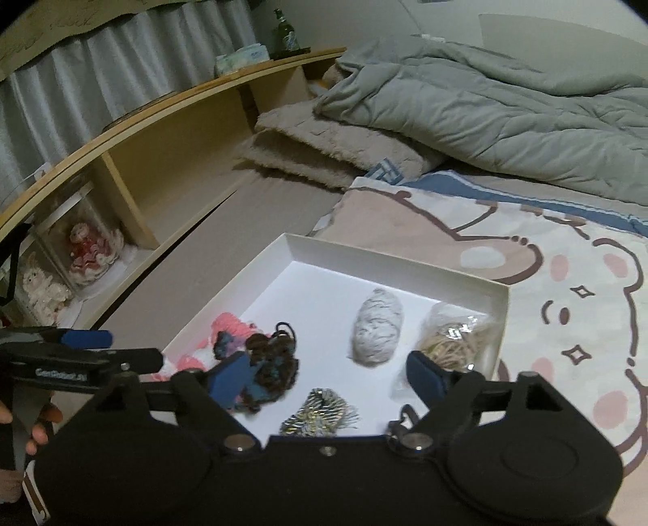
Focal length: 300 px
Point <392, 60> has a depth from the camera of sixty-eight centimetres.
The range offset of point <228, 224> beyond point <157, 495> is sixty centimetres.
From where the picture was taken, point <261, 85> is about ninety-two centimetres away.
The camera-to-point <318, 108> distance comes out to fifty-nine centimetres.
